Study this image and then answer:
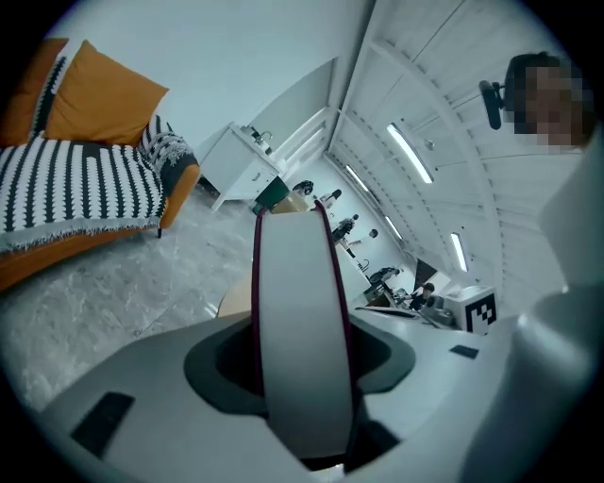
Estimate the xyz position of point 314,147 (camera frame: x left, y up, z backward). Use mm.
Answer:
(-512, 3118, -4216)

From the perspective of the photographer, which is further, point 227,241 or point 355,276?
point 355,276

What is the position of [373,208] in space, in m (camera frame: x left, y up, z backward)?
(-3.011, 1.317, -5.342)

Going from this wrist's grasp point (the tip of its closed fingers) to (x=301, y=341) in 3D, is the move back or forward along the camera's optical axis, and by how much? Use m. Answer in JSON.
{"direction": "back", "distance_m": 0.041}

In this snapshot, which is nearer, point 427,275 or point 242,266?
point 242,266

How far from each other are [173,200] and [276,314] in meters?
0.776

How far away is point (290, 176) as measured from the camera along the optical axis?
519.8cm

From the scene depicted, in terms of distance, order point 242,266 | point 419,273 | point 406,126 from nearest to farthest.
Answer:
1. point 242,266
2. point 406,126
3. point 419,273

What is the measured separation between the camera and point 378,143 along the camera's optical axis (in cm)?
259.0

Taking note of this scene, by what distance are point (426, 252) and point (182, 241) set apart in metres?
6.487

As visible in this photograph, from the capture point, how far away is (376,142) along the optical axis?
2.593 m

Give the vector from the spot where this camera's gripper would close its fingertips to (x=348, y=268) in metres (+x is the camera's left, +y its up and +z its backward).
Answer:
(-0.985, -0.496, -2.637)

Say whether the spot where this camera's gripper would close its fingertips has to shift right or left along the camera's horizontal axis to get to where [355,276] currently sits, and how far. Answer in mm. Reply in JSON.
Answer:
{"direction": "right", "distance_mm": 1147}

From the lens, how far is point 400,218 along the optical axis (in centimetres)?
451.9

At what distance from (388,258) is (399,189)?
308.2 cm

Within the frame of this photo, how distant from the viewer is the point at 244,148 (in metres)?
1.188

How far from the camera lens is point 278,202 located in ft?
9.673

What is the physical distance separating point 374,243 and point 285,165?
4382mm

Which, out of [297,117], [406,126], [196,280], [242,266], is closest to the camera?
[196,280]

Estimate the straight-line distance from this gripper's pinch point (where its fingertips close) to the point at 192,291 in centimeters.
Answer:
86.4

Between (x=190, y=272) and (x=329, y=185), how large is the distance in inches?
219.84

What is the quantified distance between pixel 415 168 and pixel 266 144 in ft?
9.947

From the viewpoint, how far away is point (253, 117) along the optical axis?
126.2 cm

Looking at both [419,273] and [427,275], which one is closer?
[427,275]

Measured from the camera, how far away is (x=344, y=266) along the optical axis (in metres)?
2.798

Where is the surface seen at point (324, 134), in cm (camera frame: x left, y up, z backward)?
(-75.4, 325.0, -369.1)

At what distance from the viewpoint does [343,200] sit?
17.956ft
